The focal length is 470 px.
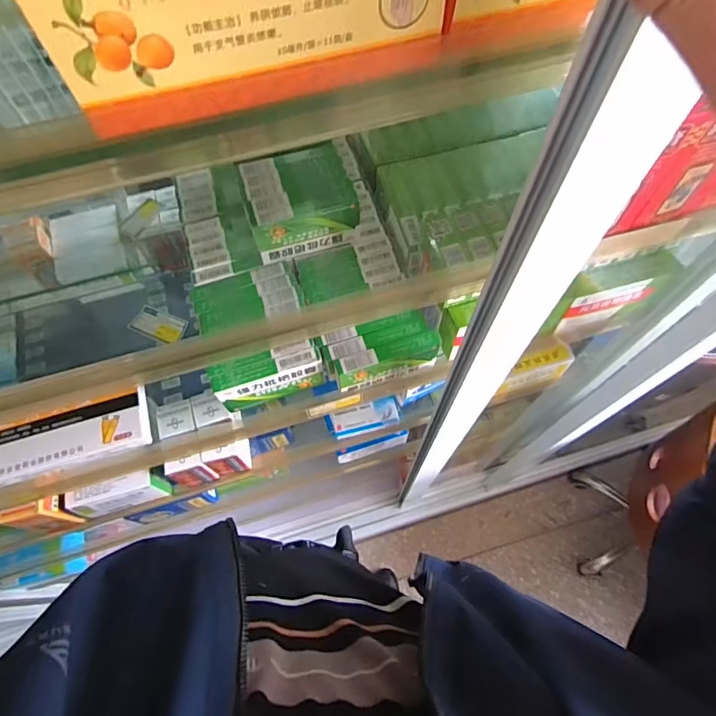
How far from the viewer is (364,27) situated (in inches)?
7.88

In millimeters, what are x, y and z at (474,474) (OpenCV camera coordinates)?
(339, 339, 1376)

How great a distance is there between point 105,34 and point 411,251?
437 mm

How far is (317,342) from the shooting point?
54.2 cm

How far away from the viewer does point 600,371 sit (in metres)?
0.931

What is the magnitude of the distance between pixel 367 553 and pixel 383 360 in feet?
3.429

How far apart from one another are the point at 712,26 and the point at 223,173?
0.642 m

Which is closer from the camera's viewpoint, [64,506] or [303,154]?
[303,154]

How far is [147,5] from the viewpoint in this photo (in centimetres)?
17.2

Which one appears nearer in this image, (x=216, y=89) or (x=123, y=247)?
(x=216, y=89)

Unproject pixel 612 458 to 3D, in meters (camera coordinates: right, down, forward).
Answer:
(0.746, 0.295, 1.386)

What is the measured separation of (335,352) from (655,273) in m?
0.392

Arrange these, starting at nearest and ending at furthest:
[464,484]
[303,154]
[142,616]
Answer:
[142,616], [303,154], [464,484]

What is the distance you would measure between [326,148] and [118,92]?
0.402 m

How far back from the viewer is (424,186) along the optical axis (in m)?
0.624

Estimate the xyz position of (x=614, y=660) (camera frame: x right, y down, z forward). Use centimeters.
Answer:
(12.5, 14.7, 23.0)

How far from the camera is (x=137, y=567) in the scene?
251mm

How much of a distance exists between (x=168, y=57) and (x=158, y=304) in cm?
74.3

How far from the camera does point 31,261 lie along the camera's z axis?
2.673 feet

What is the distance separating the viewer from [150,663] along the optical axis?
202 mm

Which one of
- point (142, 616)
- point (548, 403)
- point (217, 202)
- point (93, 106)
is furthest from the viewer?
point (548, 403)

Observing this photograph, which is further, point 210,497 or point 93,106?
point 210,497

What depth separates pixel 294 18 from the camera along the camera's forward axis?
189 mm
